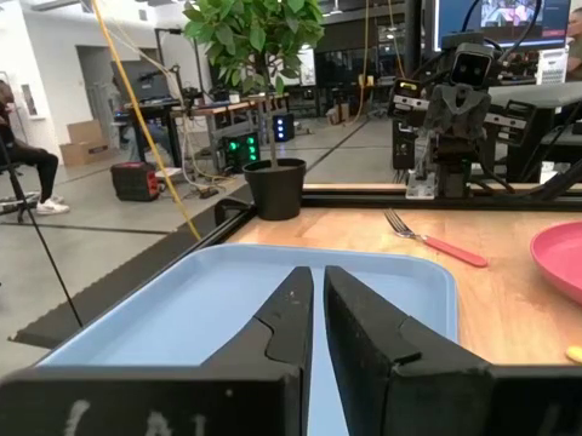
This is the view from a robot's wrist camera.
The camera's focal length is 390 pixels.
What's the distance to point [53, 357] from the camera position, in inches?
Maybe 14.1 in.
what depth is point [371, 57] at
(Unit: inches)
About 238.6 in.
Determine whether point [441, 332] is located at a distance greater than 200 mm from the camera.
yes
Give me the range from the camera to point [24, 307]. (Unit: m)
The camera is 2.349 m from point [24, 307].
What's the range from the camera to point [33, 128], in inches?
Somewhere near 234.6 in.
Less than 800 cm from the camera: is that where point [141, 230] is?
yes
